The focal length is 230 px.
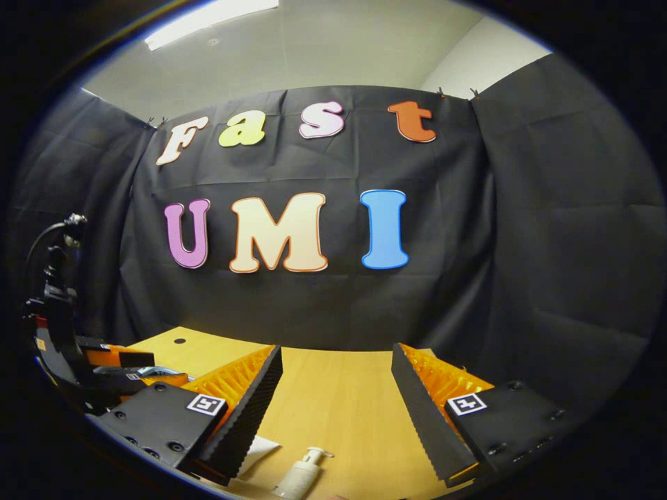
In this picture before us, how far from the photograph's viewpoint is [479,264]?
2.607 ft

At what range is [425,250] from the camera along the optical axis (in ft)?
2.644

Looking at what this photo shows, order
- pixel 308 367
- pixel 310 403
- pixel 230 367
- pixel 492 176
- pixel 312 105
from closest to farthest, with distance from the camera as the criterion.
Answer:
pixel 230 367 < pixel 310 403 < pixel 308 367 < pixel 492 176 < pixel 312 105

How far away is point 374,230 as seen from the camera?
0.819 metres

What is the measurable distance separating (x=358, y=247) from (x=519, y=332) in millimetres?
770

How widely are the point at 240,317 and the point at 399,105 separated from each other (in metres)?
1.331

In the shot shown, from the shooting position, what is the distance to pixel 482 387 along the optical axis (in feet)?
0.239

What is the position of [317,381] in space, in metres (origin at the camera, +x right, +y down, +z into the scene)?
(-0.052, 0.445, 0.557)

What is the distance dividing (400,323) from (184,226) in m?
1.061

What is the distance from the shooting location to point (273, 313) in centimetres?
83.0

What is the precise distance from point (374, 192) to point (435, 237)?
31.2 cm

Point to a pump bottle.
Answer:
(301, 473)

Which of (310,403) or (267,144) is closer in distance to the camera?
(310,403)

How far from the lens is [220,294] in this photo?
0.844m

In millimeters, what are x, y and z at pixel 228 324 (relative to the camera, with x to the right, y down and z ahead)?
(-457, 364, 842)

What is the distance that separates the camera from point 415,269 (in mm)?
807

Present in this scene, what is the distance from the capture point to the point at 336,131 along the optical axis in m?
0.870

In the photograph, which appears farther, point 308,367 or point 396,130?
point 396,130
